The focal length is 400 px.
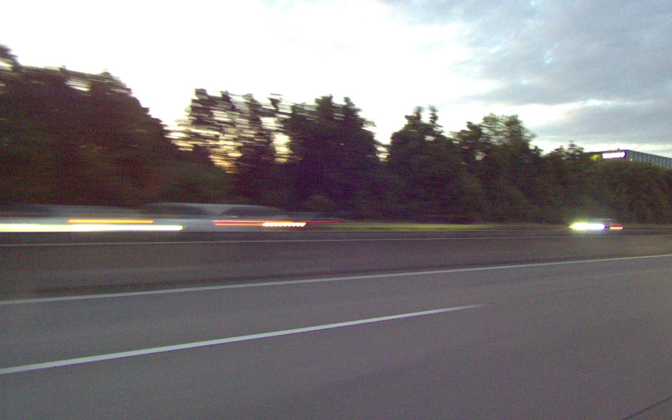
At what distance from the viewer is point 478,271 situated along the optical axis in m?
10.9

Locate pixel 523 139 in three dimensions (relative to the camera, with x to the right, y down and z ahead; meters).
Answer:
(25.03, -9.05, 52.00)

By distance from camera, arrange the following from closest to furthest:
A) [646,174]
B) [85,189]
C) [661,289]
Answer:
[661,289]
[85,189]
[646,174]

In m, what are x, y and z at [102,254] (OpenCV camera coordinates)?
(-4.47, 0.83, 7.81)

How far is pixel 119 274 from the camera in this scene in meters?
7.86

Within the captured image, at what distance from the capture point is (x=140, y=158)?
3508 cm

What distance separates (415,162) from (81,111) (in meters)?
30.9

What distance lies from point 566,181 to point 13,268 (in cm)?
7132

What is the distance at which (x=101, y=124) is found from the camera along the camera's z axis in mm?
29796

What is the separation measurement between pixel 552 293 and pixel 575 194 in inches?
2560

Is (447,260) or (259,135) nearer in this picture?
(447,260)

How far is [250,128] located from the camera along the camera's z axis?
3779 cm

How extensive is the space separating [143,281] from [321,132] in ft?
108

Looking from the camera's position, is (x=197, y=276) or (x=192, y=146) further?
(x=192, y=146)

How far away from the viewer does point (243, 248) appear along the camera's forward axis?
9.05 metres

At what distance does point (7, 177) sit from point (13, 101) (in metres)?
4.88

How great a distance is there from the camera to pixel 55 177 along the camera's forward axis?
28550 mm

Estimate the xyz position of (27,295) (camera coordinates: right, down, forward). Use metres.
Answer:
(-5.33, 1.43, 7.08)

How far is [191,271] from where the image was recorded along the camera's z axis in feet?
27.9

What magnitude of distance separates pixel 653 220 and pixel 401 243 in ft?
278

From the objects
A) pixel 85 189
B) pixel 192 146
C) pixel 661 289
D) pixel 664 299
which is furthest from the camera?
pixel 192 146

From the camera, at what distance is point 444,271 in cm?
1083

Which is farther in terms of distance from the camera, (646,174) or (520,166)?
(646,174)
